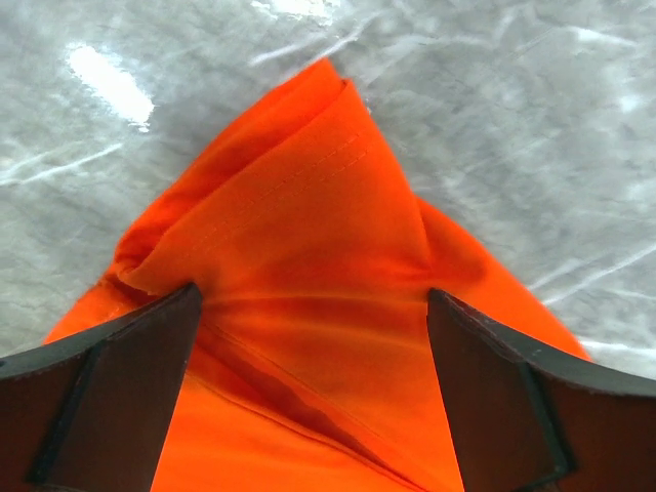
* **the spot at pixel (x=557, y=173)/the spot at pixel (x=98, y=329) farther from lens:** The spot at pixel (x=557, y=173).
* **distance camera to the spot at pixel (x=474, y=211):** 6.0 inches.
* **the spot at pixel (x=402, y=75) or the spot at pixel (x=69, y=432) nearer camera:** The spot at pixel (x=69, y=432).
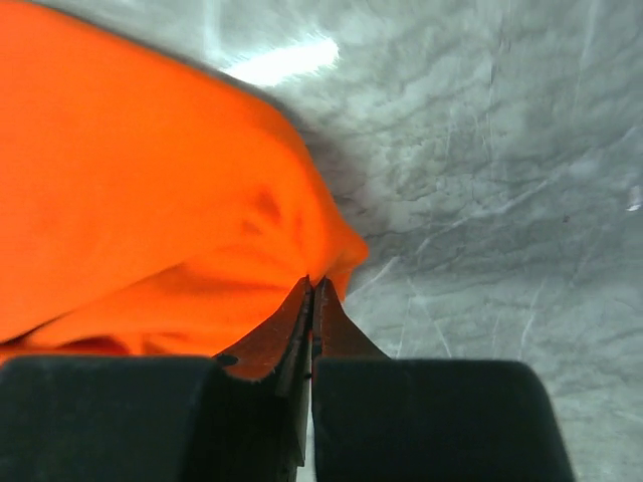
* **the spot at pixel (x=294, y=281)/the spot at pixel (x=387, y=110) farther from lens:** The spot at pixel (x=294, y=281).
* **distance camera to the spot at pixel (x=611, y=221):** 5.3 inches.
* **the spot at pixel (x=583, y=142) or the spot at pixel (x=560, y=411) nearer camera:** The spot at pixel (x=583, y=142).
